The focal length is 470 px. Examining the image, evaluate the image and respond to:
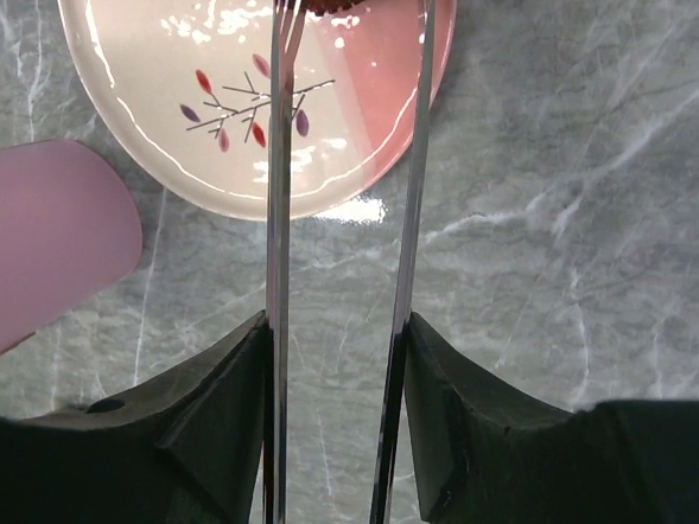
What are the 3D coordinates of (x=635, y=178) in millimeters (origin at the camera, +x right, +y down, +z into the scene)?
(128, -37, 206)

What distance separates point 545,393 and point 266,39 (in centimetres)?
24.2

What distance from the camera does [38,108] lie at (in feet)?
0.984

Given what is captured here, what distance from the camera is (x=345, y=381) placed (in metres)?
0.310

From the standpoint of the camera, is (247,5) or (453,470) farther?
(247,5)

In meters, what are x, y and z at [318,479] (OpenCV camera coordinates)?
(-0.024, 0.169, 0.361)

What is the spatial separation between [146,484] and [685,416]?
5.9 cm

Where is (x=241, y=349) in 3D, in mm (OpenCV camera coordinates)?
(-25, 20, 109)

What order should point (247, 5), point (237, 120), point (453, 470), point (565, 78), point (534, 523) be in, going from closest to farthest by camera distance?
point (534, 523), point (453, 470), point (565, 78), point (247, 5), point (237, 120)

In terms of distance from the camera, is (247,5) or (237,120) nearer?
(247,5)

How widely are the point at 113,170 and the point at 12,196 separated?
0.217ft

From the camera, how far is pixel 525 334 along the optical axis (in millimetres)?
255

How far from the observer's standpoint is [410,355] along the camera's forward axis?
12.4cm

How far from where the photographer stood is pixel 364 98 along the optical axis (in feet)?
0.729

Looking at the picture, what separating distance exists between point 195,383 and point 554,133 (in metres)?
0.190

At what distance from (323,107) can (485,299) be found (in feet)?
0.434

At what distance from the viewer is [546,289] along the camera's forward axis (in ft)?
0.788

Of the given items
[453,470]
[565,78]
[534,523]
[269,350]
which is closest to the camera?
[534,523]

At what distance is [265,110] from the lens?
241 millimetres

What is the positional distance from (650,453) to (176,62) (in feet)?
0.889

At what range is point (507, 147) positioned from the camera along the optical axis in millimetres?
218

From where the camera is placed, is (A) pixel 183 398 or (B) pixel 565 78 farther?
(B) pixel 565 78

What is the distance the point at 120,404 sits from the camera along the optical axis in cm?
7.7
